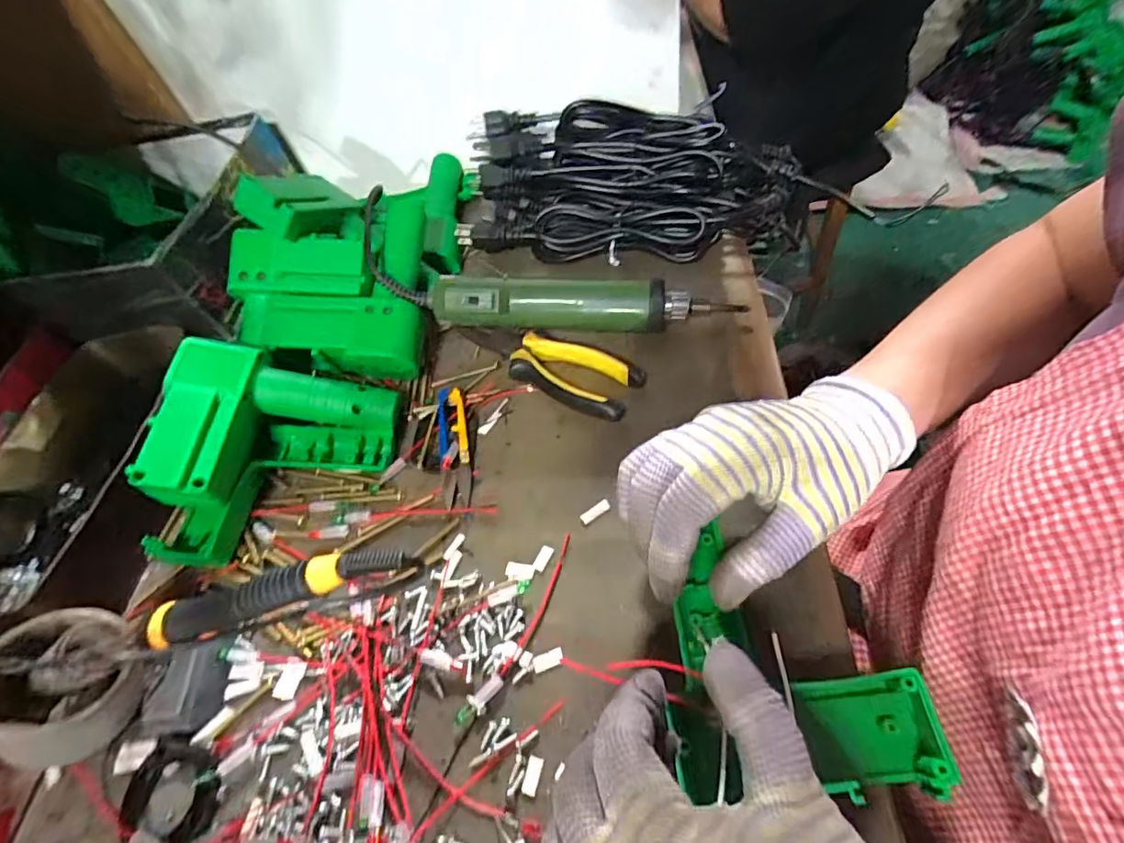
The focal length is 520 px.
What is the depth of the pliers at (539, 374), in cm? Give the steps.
Edge pixels: (458, 329), (646, 381)
Real size parallel to the image plane ≈ 15.5 cm
Size in the image = sqrt((646 - 458)^2 + (381 - 329)^2) = 195 px
Depth = focal length * real size / size in the image = 520 * 15.5 / 195 = 41.3 cm
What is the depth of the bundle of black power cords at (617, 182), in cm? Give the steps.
Edge pixels: (477, 180), (804, 182)
Real size parallel to the image plane ≈ 31.3 cm
Size in the image = sqrt((804 - 477)^2 + (182 - 180)^2) = 327 px
Depth = focal length * real size / size in the image = 520 * 31.3 / 327 = 49.8 cm
